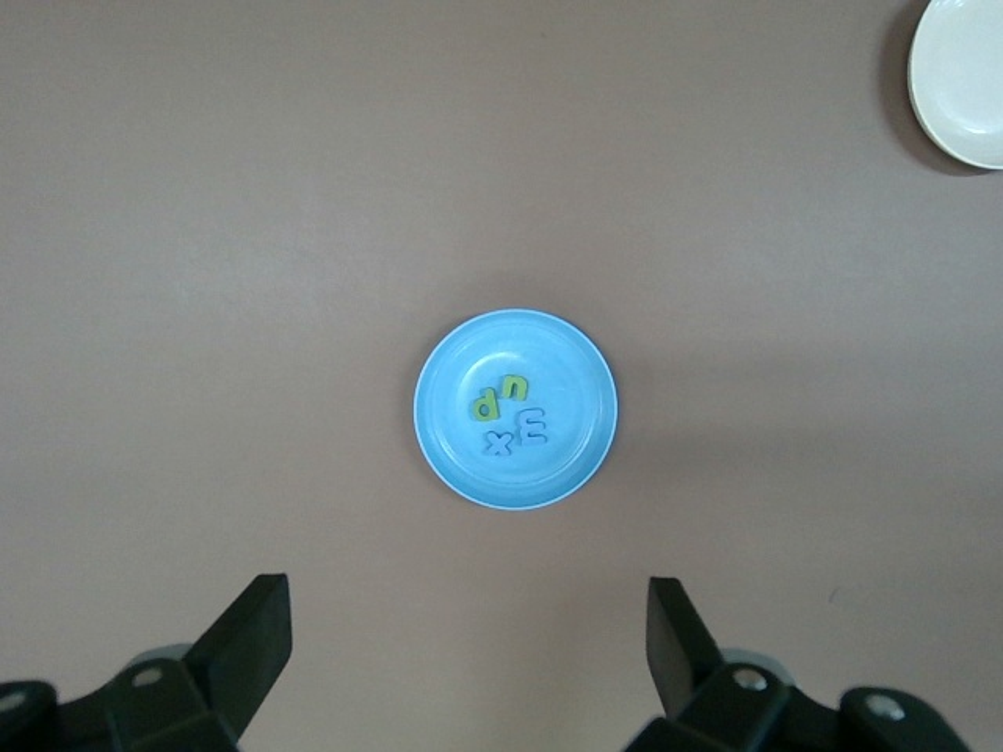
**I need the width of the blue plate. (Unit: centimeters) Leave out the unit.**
20.0

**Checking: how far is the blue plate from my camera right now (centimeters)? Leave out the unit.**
61.5

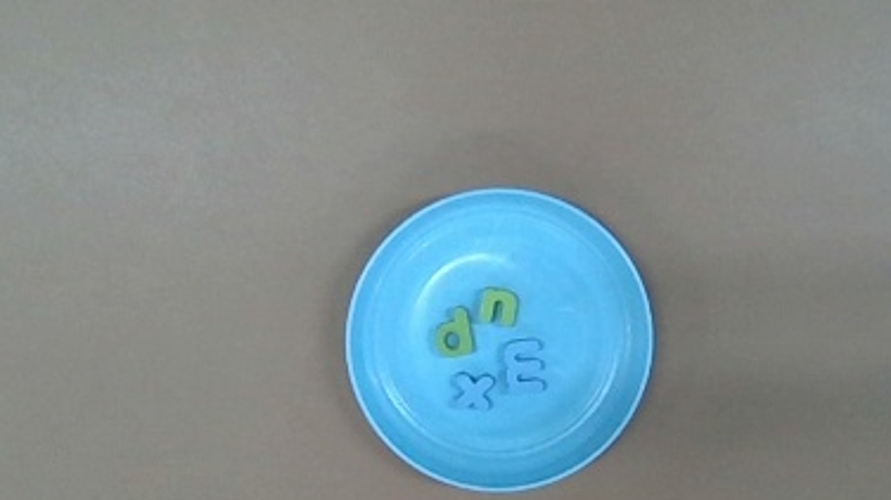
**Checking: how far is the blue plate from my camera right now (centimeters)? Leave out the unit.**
61.6

